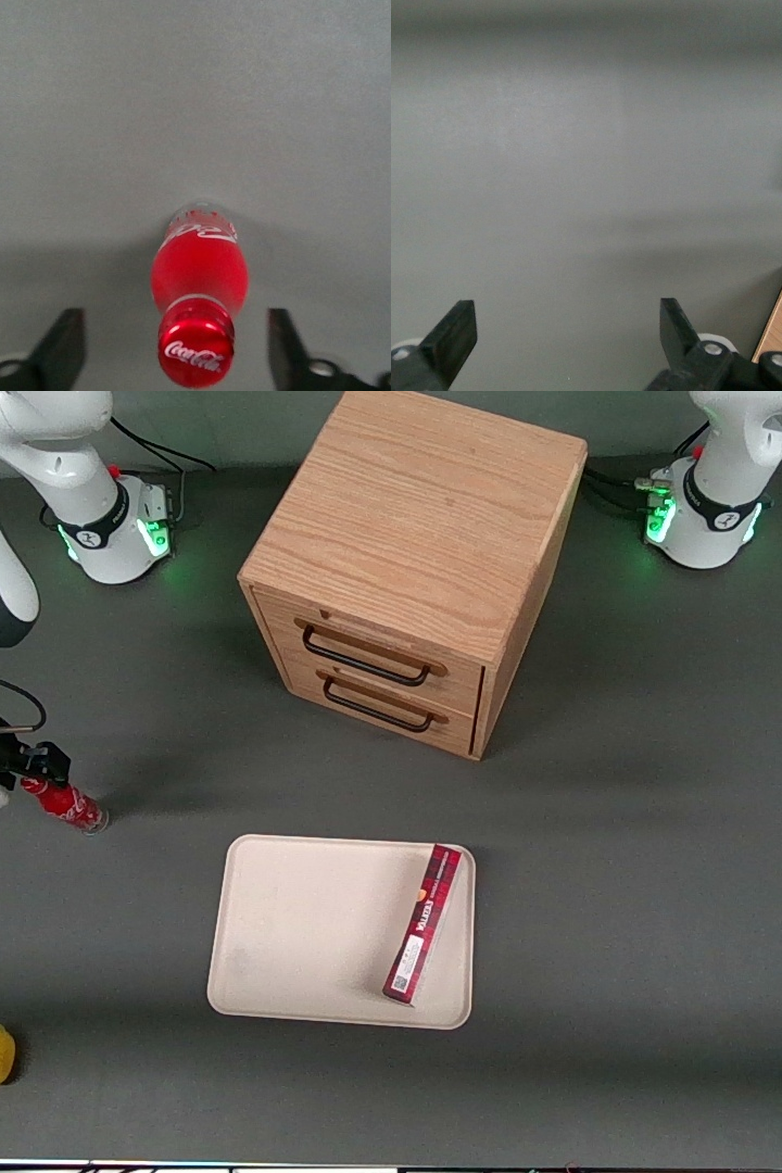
Distance from the fingertips to the coke bottle at x=199, y=302: 1.4 cm.
